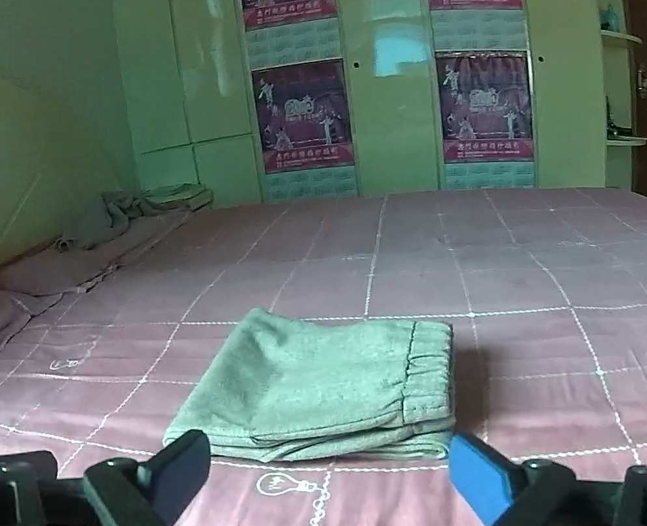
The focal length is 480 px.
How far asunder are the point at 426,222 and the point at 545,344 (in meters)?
0.591

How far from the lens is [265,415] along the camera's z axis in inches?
18.44

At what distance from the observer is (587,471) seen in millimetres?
368

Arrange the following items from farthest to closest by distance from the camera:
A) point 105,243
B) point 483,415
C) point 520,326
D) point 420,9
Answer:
point 420,9, point 105,243, point 520,326, point 483,415

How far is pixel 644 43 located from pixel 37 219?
284.1 centimetres

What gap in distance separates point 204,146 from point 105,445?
67.68 inches

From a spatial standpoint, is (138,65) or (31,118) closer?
(31,118)

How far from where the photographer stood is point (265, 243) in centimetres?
114.1

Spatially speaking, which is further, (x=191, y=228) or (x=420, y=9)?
(x=420, y=9)

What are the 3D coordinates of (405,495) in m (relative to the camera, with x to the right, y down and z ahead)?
(0.071, 0.199, 0.383)

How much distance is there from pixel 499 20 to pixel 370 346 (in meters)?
1.714

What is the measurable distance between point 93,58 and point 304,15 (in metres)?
0.879

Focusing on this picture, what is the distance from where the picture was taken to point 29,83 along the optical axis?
136.6 cm

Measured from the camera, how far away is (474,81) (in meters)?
1.800

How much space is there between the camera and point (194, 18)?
183.9 centimetres

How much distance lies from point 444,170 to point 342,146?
42.9 cm

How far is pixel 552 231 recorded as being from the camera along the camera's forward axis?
983mm

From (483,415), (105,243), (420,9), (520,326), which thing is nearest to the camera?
(483,415)

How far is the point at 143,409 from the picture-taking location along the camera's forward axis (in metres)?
0.566

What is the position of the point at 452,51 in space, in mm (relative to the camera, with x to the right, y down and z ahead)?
(498, -859, 1768)

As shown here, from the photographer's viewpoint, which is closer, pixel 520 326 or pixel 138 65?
pixel 520 326

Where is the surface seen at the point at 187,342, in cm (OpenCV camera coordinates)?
(-21.0, 11.8, 71.9)

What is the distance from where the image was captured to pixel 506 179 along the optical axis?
1.913 metres
